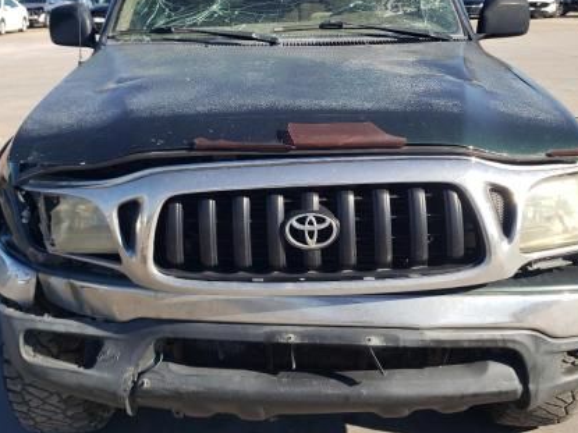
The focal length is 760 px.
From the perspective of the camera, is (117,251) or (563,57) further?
(563,57)

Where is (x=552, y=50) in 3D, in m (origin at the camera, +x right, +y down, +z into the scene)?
(6.24, -3.94, 18.11)

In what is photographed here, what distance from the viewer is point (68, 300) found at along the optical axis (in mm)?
2181

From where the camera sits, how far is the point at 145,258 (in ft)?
6.85

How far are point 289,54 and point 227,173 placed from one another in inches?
45.6

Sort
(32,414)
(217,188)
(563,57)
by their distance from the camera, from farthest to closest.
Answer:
(563,57) > (32,414) > (217,188)

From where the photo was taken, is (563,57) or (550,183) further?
(563,57)

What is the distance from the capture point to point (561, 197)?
89.1 inches

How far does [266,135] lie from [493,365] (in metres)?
0.92

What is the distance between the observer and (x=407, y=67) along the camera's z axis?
2.89 meters

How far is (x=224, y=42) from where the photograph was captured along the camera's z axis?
130 inches

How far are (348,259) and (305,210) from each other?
0.59 feet

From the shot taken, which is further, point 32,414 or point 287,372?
point 32,414

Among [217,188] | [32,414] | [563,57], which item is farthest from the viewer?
[563,57]

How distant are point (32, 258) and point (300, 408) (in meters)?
0.90

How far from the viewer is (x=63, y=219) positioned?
219cm

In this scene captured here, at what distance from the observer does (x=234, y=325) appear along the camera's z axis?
6.86 ft

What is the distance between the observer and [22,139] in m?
2.38

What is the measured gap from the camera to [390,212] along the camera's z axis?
2.12 meters

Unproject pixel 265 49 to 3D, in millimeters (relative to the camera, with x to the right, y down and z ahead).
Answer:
(-101, -709, 3196)

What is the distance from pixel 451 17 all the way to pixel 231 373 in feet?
7.24

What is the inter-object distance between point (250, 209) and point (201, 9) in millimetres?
1805

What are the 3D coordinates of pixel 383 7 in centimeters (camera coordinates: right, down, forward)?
(45, -99, 359)
